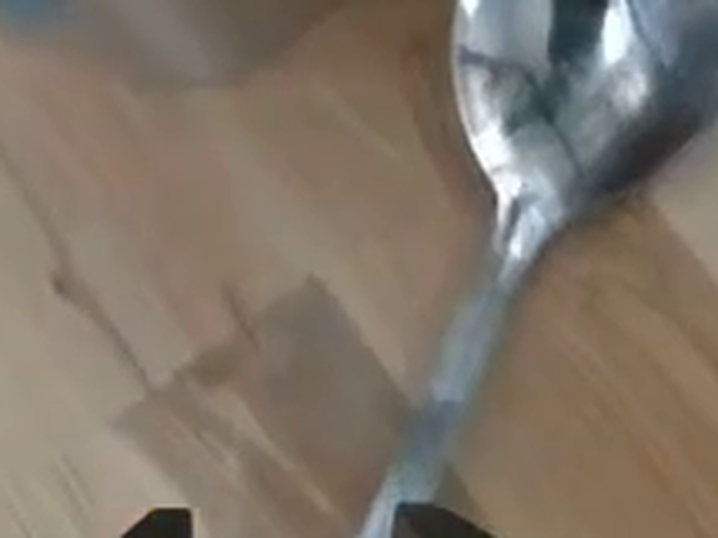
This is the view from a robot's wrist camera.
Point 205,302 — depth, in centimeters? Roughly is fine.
17
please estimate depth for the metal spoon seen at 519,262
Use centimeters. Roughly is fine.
16
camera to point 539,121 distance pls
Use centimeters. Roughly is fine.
15
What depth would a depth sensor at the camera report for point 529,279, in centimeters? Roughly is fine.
16
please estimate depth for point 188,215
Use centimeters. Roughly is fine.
17
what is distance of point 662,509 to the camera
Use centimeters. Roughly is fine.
15
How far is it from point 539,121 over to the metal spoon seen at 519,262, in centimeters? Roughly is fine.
2
